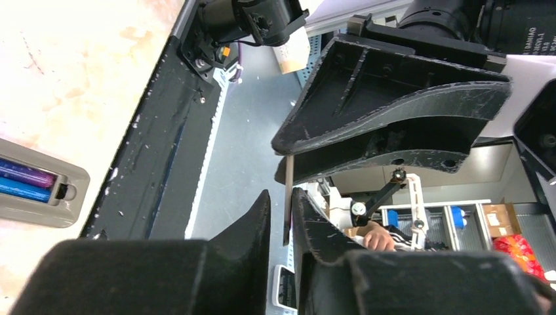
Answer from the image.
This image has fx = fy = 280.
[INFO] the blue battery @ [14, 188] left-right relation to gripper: left
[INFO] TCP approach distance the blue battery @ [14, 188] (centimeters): 2.1
